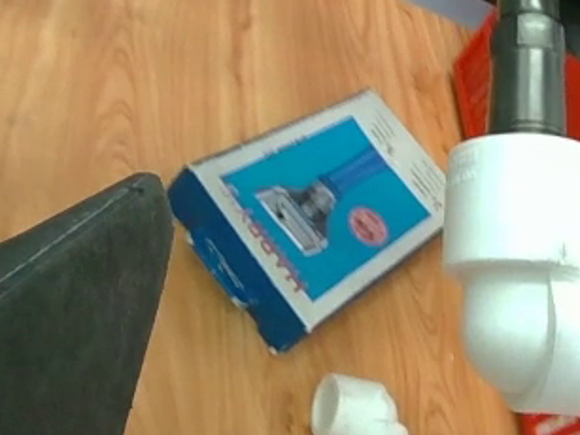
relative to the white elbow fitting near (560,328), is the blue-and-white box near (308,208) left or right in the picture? left
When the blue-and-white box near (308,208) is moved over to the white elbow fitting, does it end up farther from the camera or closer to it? closer
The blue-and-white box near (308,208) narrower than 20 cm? yes
